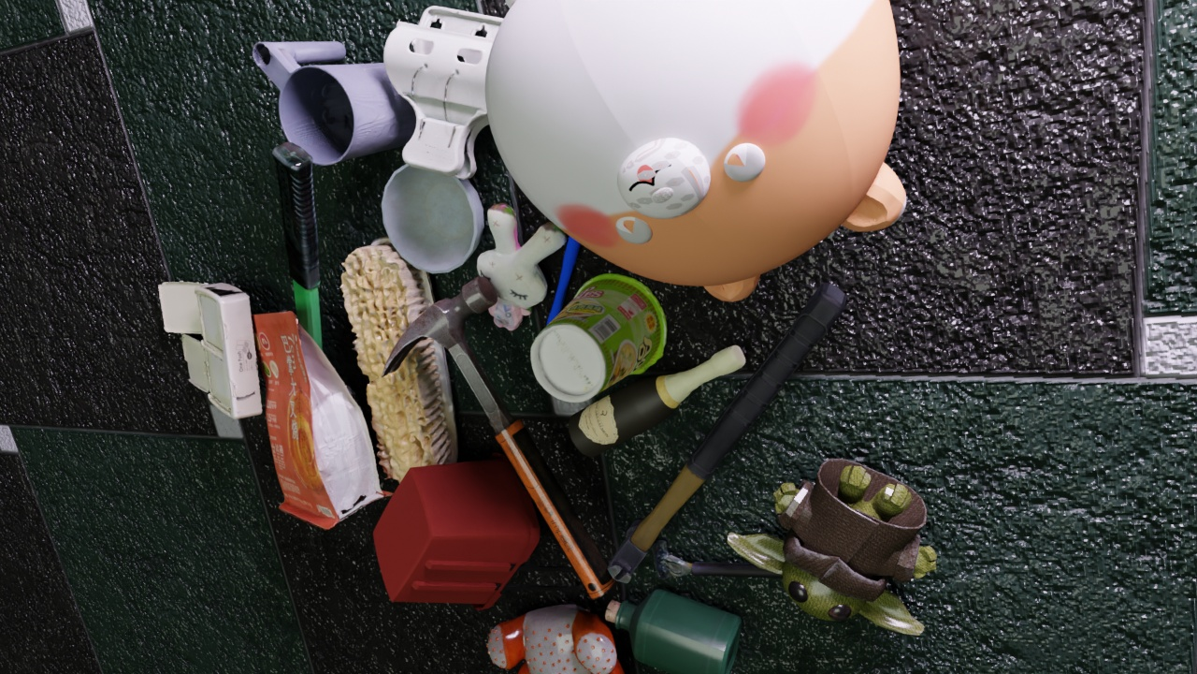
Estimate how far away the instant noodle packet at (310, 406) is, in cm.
91.7
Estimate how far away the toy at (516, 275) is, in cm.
80.3
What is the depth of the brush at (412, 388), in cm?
88.8
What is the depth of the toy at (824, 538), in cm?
72.9
